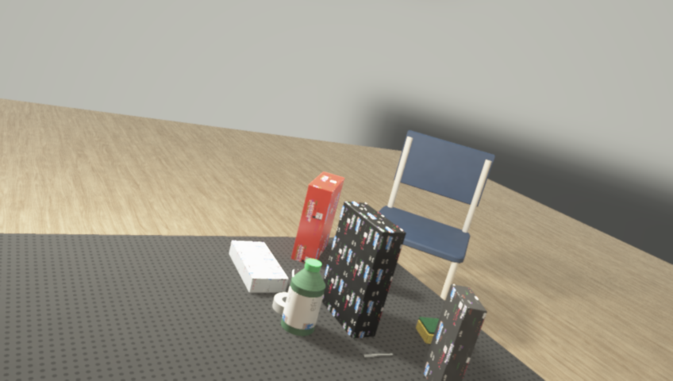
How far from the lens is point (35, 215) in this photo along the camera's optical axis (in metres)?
2.57

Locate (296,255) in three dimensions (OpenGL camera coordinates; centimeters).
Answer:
(-10.2, -16.6, -131.4)

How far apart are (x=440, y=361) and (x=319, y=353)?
21.8 centimetres

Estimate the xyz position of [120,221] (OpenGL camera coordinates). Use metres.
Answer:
(-1.147, -0.162, -2.746)

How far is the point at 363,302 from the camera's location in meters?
1.01

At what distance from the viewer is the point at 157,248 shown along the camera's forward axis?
3.927ft

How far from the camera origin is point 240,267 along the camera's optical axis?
1.18 m

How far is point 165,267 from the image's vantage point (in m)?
1.12

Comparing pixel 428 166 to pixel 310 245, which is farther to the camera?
pixel 428 166

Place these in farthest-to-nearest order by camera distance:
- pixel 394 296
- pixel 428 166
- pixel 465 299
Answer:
pixel 428 166 > pixel 394 296 > pixel 465 299

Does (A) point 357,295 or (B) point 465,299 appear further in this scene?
(A) point 357,295

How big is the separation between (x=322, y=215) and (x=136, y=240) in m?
0.44

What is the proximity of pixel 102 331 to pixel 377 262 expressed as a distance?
0.49 m

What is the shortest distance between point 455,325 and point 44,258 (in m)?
0.81

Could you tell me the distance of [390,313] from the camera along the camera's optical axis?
1.17 m

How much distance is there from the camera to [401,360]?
3.280 feet

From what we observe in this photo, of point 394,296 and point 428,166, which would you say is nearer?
point 394,296

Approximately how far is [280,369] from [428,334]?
346 millimetres

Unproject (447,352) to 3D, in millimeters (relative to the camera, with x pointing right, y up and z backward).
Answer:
(192, -281, -898)

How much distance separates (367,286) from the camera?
999 mm

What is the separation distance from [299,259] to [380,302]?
0.34m

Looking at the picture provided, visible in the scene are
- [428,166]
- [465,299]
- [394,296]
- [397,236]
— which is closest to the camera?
[465,299]

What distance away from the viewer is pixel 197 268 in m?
1.15
